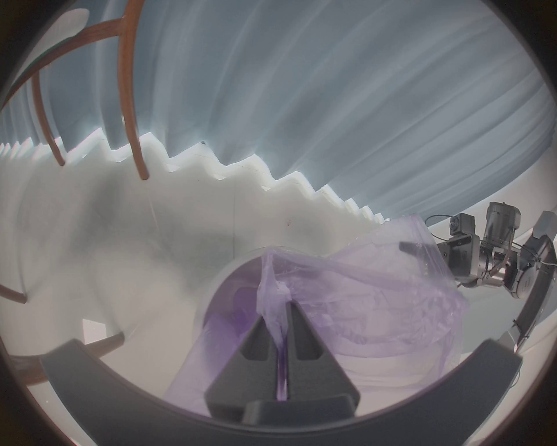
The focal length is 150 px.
For point (x=289, y=106) and point (x=413, y=181), whose distance to the camera is larger?
Answer:
point (x=413, y=181)
Which is nearest the camera out of point (x=200, y=214) and point (x=154, y=296)?
Answer:
point (x=154, y=296)
So how far is point (x=154, y=296) from point (x=179, y=224)? Use inches.
Answer:
7.5
